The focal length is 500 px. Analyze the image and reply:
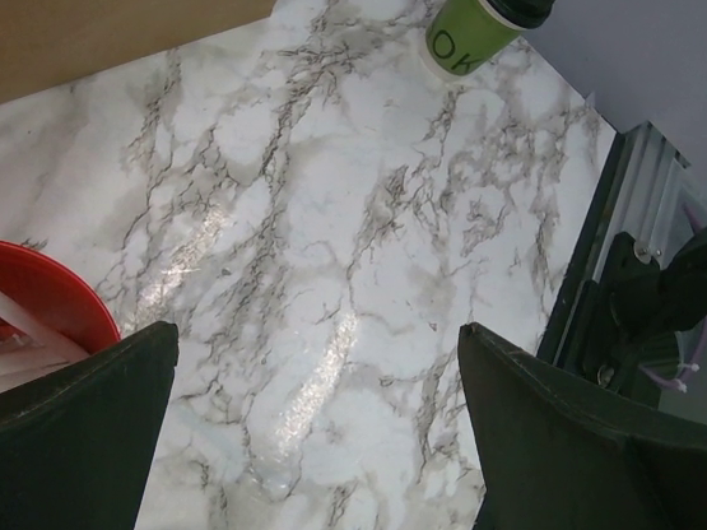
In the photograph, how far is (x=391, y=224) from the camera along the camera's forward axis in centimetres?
44.7

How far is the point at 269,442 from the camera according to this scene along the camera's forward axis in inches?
13.43

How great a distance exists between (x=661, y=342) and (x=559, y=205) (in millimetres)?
185

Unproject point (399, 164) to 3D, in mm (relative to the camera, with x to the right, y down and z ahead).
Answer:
(43, -94, 473)

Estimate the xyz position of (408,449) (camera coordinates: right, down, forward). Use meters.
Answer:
(0.043, 0.144, 0.389)

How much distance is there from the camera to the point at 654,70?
63.8 cm

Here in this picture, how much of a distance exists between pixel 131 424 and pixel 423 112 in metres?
0.456

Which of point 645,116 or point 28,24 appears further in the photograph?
point 645,116

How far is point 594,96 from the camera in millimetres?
698

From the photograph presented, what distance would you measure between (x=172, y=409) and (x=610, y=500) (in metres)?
0.300

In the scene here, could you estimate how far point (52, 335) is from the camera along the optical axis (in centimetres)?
21.4

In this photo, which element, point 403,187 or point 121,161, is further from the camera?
point 403,187

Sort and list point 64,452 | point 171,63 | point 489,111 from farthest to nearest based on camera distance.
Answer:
1. point 489,111
2. point 171,63
3. point 64,452

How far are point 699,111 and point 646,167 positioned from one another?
89 mm

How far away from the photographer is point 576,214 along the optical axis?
1.887ft

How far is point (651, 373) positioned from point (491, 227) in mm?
244

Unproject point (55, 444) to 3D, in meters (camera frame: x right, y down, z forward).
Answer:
(-0.052, 0.031, 0.084)

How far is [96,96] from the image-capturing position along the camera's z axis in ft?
1.175

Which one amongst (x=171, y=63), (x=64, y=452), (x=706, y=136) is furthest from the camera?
(x=706, y=136)

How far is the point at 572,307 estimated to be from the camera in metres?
0.530

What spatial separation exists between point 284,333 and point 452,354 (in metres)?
0.155

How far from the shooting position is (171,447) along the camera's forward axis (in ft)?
1.022

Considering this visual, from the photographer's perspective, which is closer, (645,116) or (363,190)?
(363,190)
